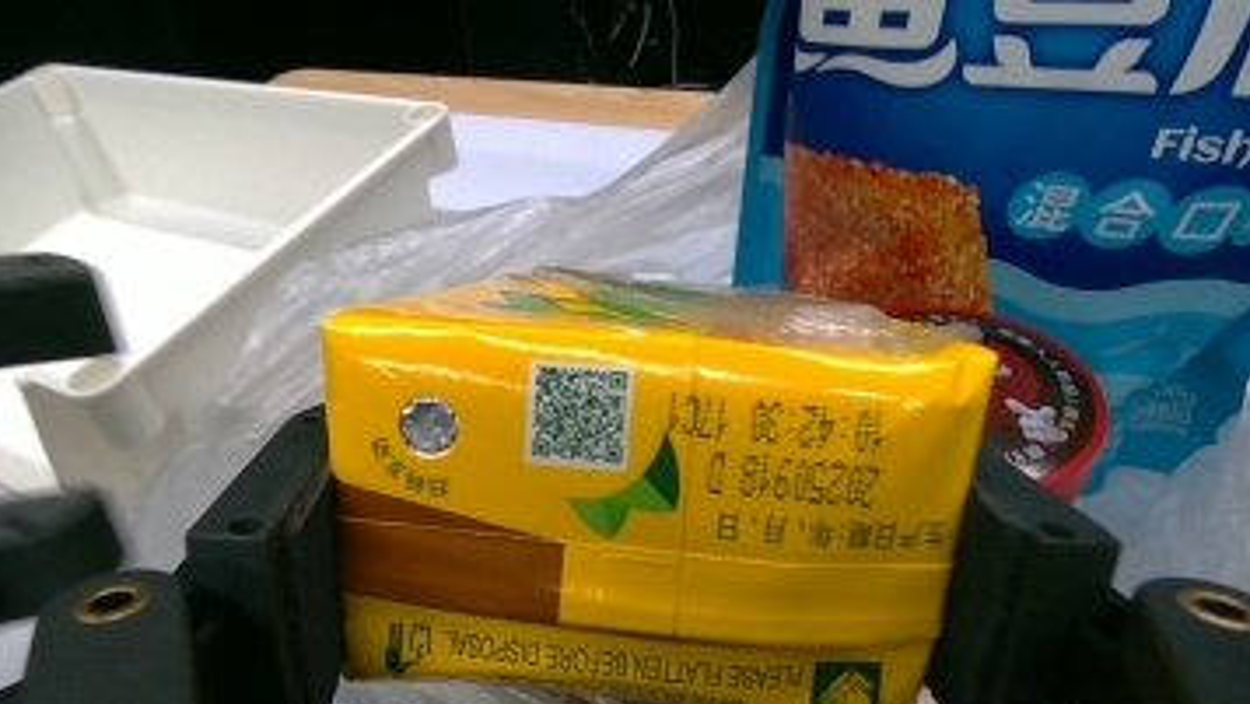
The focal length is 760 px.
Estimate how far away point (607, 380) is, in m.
0.075
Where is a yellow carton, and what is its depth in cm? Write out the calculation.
Location: (653, 464)
Edge pixels: (334, 459), (957, 523)
Size in pixels = sqrt((957 - 334)^2 + (523 - 459)^2) = 626 px
Real size: about 6.5 cm
Distance from the camera = focal length * real size / size in pixels = 760 * 6.5 / 626 = 7.9 cm
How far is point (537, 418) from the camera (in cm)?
7.7
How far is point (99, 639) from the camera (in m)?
0.062
